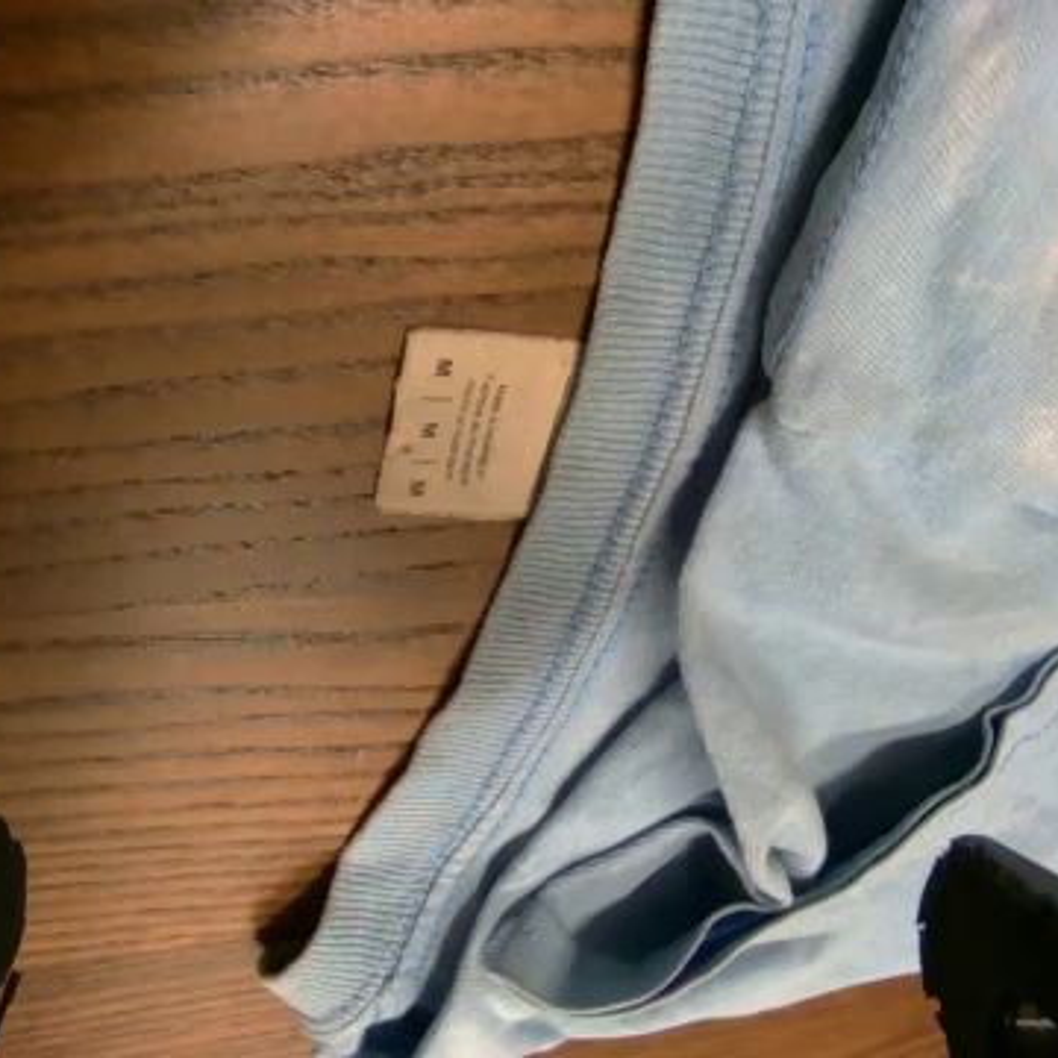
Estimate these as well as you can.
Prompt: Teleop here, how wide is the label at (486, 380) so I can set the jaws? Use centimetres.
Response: roughly 2.2 centimetres

